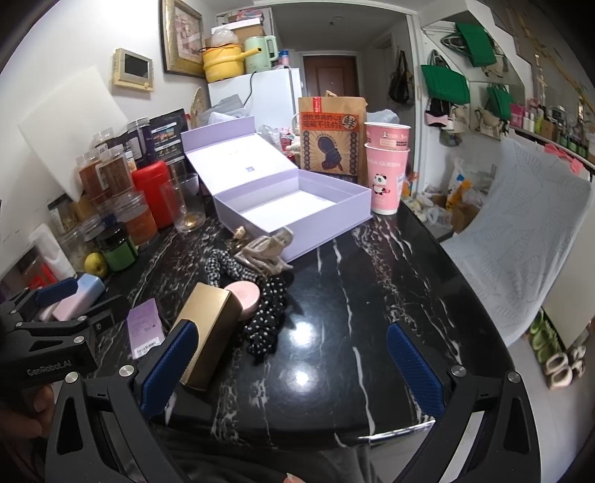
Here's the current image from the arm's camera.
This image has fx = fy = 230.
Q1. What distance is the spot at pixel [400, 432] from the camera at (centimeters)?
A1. Approx. 13.0 cm

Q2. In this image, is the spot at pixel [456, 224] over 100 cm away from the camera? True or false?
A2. True

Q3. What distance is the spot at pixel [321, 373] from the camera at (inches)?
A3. Approx. 7.5 in

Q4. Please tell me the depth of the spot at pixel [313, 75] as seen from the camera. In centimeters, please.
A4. Approx. 299.0 cm

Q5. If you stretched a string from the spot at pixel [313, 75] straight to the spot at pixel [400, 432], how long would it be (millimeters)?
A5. Approx. 4253 mm

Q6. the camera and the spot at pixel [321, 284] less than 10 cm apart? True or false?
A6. False

